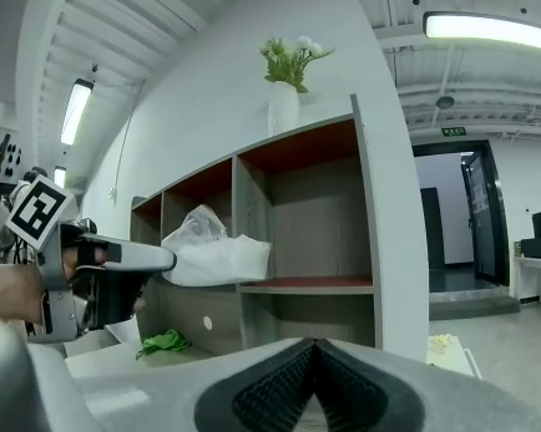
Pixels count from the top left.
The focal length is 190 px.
- I'm wondering how far the spot at pixel (468, 203) is from the spot at pixel (475, 178).
A: 54 cm B: 159 cm C: 92 cm
- A
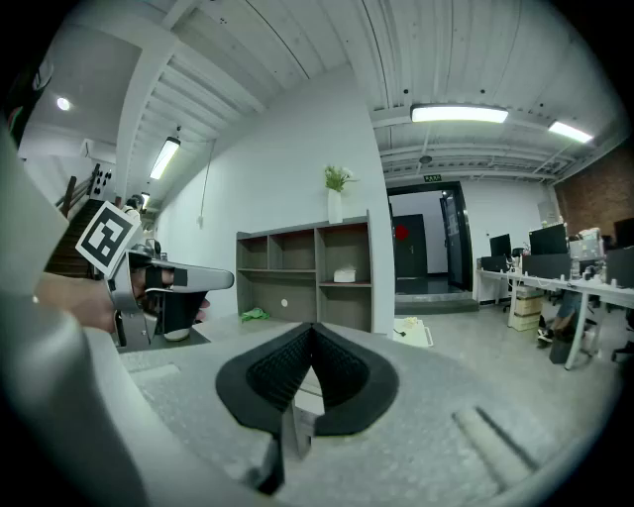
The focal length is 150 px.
- I'm wondering how far the spot at pixel (340, 123) is from the spot at pixel (244, 145).
A: 219 cm B: 103 cm
- B
